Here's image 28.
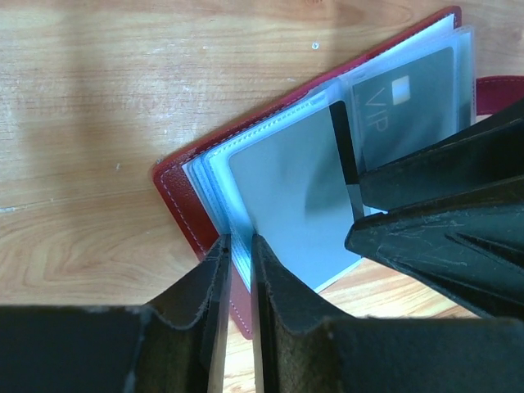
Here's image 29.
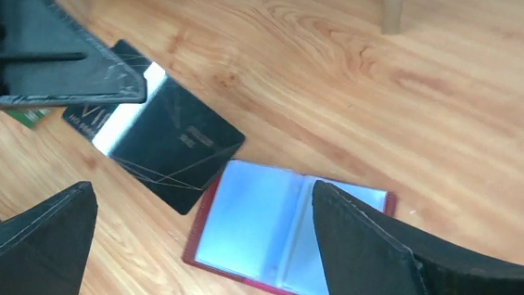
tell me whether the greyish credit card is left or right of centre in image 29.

Left

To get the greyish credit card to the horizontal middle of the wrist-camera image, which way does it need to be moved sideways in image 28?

Left

